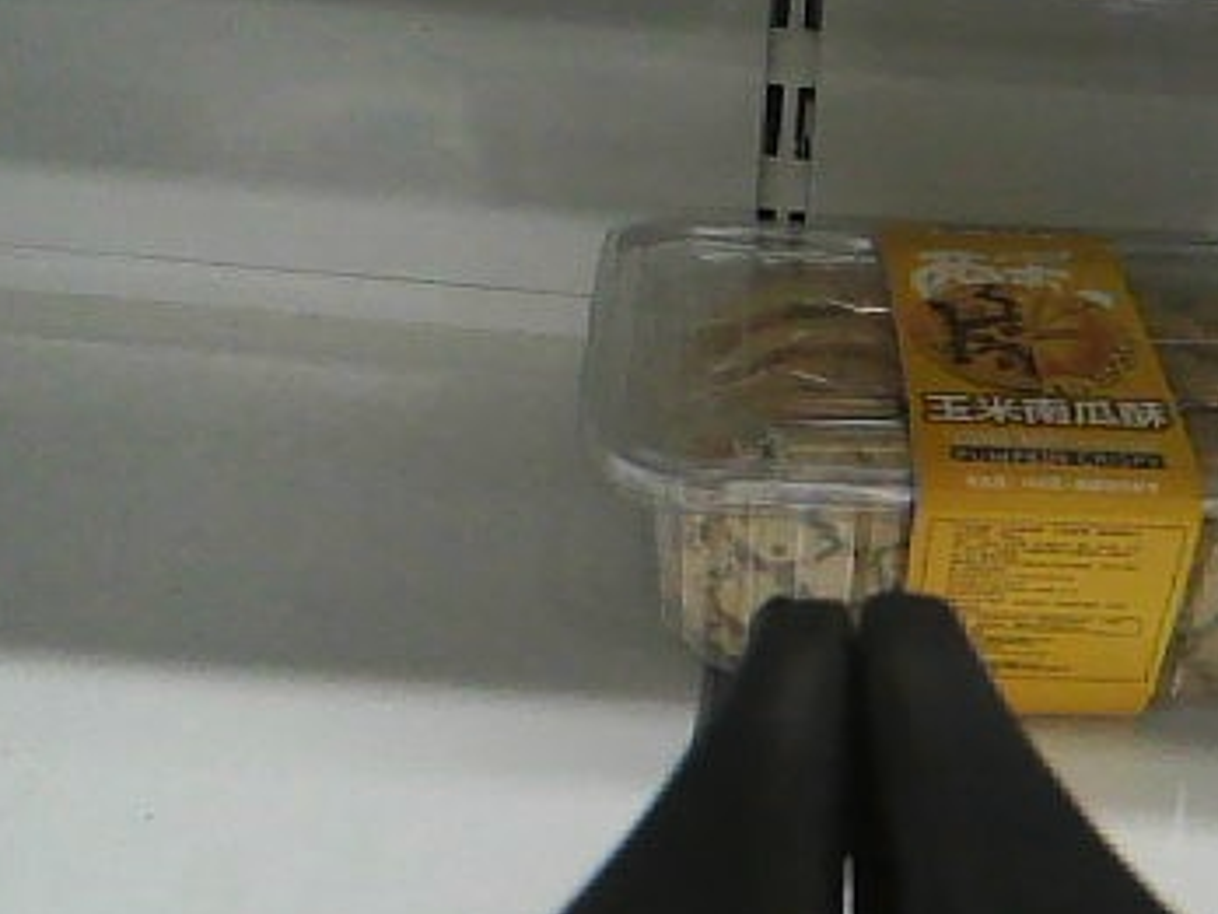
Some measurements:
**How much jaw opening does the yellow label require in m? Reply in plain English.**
The real-world width of the yellow label is close to 0.074 meters.

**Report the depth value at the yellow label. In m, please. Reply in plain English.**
Along the camera's viewing axis, the yellow label is 0.436 meters out.

